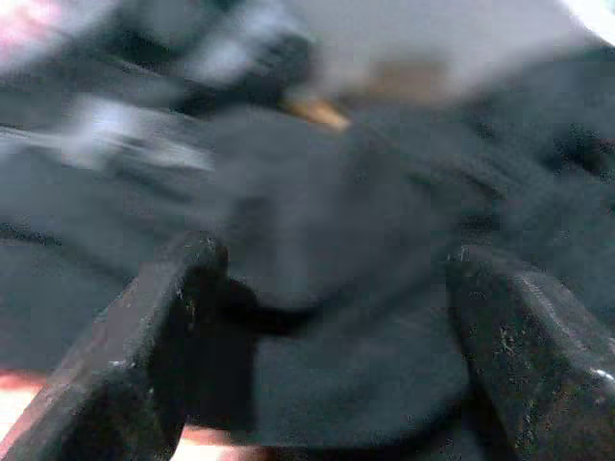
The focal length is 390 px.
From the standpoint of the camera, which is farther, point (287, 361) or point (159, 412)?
point (287, 361)

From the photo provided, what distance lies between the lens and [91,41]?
0.19 m

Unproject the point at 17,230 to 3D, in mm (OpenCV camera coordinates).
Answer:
(-82, 0, 105)

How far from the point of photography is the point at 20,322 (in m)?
0.09

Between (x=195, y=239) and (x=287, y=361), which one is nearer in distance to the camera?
(x=195, y=239)

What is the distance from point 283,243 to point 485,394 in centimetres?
6.2

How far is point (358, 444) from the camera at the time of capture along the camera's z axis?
0.288ft

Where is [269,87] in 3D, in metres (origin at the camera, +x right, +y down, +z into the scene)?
(-0.029, -0.093, 0.251)

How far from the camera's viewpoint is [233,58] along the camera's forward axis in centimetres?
23.1

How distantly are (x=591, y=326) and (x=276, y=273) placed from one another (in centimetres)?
7.0

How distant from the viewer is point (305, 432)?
0.287ft

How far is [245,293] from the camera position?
104 millimetres

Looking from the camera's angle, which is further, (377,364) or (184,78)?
(184,78)

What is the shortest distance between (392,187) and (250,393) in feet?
0.22

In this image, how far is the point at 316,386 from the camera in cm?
9.1

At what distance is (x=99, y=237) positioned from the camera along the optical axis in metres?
0.11

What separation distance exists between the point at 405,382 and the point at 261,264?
0.05 metres

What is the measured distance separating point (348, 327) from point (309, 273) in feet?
0.06

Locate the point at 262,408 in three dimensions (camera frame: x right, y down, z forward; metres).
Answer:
(-0.012, 0.042, 0.091)

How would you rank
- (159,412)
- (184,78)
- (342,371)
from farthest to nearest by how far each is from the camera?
(184,78) > (342,371) > (159,412)

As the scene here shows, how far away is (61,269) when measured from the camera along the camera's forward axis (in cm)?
10.1

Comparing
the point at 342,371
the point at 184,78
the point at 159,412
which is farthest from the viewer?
the point at 184,78

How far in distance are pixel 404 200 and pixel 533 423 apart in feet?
0.21
